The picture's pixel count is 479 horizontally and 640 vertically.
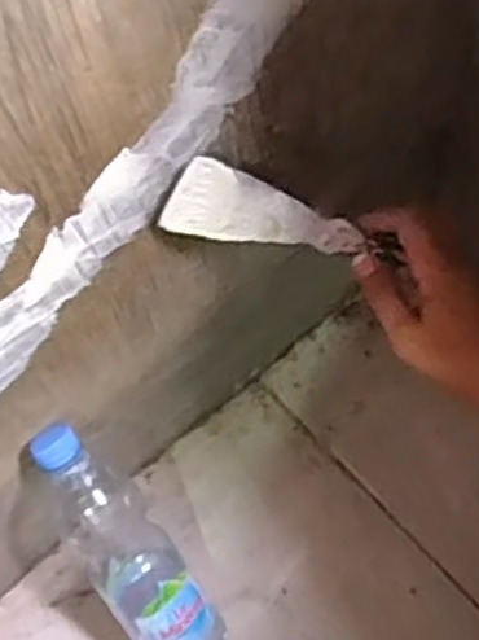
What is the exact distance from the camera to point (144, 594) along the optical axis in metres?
0.705

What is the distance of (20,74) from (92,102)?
0.050m

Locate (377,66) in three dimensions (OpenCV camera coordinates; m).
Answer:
(0.091, -0.167, 0.616)

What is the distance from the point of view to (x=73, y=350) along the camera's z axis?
61.5 cm

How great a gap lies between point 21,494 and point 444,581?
355mm

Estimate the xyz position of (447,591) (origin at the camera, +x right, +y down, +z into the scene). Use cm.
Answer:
(17.3, 22.6, 78.2)

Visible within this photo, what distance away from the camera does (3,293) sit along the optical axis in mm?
510

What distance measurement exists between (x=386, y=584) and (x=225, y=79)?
1.533 feet

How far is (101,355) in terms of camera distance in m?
0.651

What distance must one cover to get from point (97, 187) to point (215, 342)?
0.310 meters

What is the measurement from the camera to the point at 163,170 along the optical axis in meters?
0.534

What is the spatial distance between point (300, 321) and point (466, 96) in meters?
0.251

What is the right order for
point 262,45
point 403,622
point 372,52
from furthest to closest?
point 403,622 > point 372,52 > point 262,45

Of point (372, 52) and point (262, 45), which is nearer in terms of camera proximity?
point (262, 45)

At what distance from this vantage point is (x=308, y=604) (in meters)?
0.790

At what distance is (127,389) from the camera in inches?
28.77

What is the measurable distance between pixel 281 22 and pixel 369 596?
19.24 inches

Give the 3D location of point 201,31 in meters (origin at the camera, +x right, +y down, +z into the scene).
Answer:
(-0.019, -0.146, 0.473)

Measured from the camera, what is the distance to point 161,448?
0.845 meters

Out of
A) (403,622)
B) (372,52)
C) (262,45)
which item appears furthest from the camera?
(403,622)

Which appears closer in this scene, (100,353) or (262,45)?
(262,45)

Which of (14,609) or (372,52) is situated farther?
(14,609)

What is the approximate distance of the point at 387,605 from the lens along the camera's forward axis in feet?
2.570
